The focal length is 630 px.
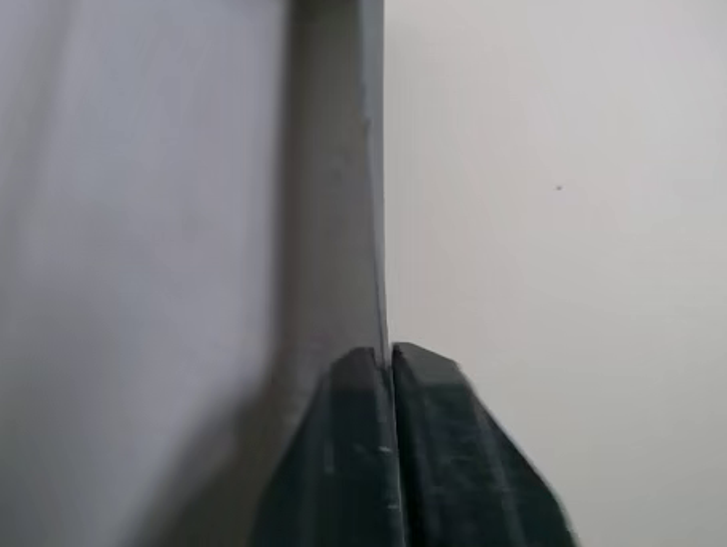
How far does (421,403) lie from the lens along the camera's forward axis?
0.076 meters

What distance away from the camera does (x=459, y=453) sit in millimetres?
68

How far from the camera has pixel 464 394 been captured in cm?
7.8

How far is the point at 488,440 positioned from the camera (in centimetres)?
7.0

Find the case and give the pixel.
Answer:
(371, 163)

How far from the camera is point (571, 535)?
0.062 m

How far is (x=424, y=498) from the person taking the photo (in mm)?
65

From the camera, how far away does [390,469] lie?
6.6 cm

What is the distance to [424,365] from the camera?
0.085m
